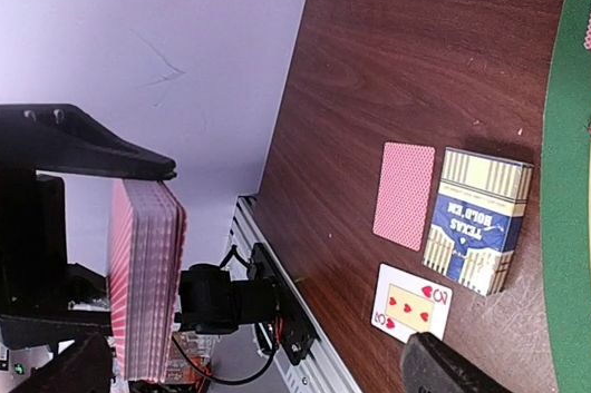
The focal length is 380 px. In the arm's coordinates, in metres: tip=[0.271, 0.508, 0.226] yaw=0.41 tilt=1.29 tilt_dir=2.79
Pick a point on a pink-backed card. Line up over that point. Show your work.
Pink-backed card: pixel (407, 163)
Spot straight below the gripper: (569, 283)
Error right in the image ≈ -0.132 m
Error up in the image ≈ 0.114 m
Image right, in the arm's axes = (cos(yaw), sin(yaw)) = (cos(0.41), sin(0.41)) = (0.917, 0.399)
Image up, in the arm's axes = (-sin(yaw), cos(yaw)) = (-0.399, 0.917)
Move = error right × image right + error up × image up = -0.132 × (0.917, 0.399) + 0.114 × (-0.399, 0.917) = (-0.167, 0.052) m
New position = tip + move = (0.271, 0.508) + (-0.167, 0.052) = (0.104, 0.560) m
Distance to move = √((-0.167)² + 0.052²) = 0.175 m
Lined up before moving (within 0.02 m)? 0.175 ≥ 0.02, so no
